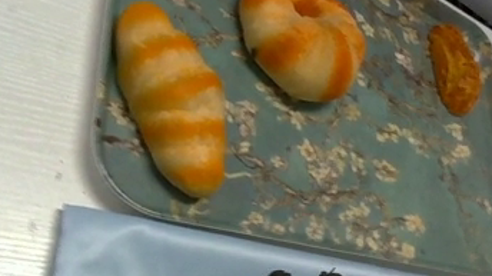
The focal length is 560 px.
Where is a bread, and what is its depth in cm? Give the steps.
Pixel: (302, 36)
Edges: (240, 10), (357, 69)
Apparent size = √((357 − 240)² + (69 − 10)²) = 131 px
True size ≈ 9.9 cm
Distance from the camera = focal length × true size ÷ apparent size = 560 × 9.9 ÷ 131 = 42.3 cm
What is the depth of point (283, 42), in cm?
41.0
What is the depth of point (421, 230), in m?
0.511
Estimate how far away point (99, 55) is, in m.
0.355
